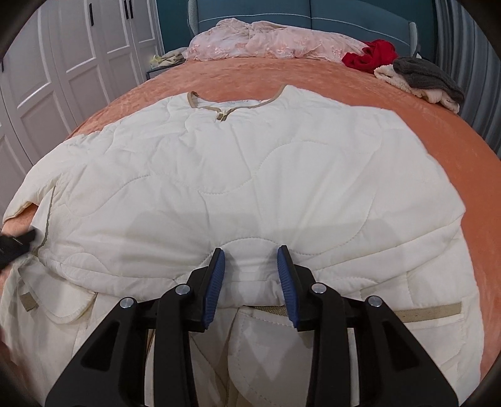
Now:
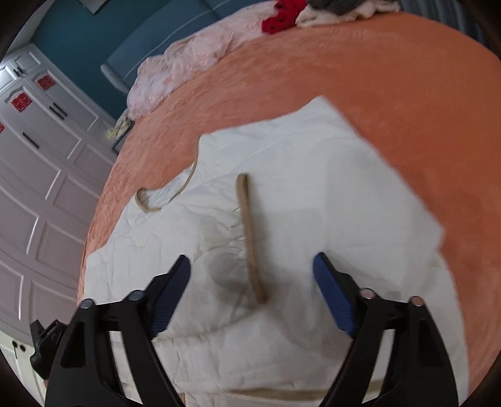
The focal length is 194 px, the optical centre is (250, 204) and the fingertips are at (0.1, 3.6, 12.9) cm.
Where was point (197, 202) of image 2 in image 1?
[276, 117]
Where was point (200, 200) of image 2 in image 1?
[280, 118]
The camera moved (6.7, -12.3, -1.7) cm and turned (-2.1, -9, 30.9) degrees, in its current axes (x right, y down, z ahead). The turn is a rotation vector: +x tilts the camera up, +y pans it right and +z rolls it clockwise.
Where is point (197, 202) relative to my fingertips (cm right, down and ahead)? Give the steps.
Match in image 1: (276, 117)
Lens distortion: too large to triangulate
Depth ~ 21.2 cm
Right of the camera = (x - centre x) * depth / focal length = (197 - 250) * 21.2 / 194 = -5.8 cm
Down from the camera = (y - centre y) * depth / focal length = (202 - 204) * 21.2 / 194 = -0.2 cm
From the fingertips = (right, down, depth) - fingertips = (-5.8, -0.2, 21.2) - (0.1, 3.6, 12.9) = (-5.9, -3.8, 8.3) cm
Between the fingers? no
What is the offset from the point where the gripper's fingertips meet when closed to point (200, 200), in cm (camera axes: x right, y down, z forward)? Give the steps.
Match in image 1: (280, 118)
Lens distortion: too large to triangulate
Depth ~ 21.0 cm
Right of the camera = (x - centre x) * depth / focal length = (200 - 250) * 21.0 / 194 = -5.4 cm
Down from the camera = (y - centre y) * depth / focal length = (200 - 204) * 21.0 / 194 = -0.4 cm
From the fingertips = (right, down, depth) - fingertips = (-5.4, -0.4, 21.0) - (0.1, 3.6, 12.9) = (-5.5, -4.0, 8.1) cm
Between the fingers? no
